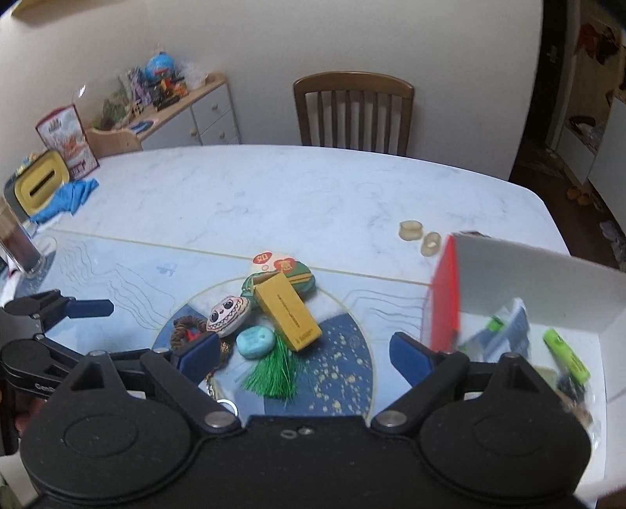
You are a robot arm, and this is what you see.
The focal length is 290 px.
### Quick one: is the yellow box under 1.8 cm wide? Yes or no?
no

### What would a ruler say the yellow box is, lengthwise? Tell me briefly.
7.1 cm, roughly.

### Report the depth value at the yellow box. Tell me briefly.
Around 26.9 cm.

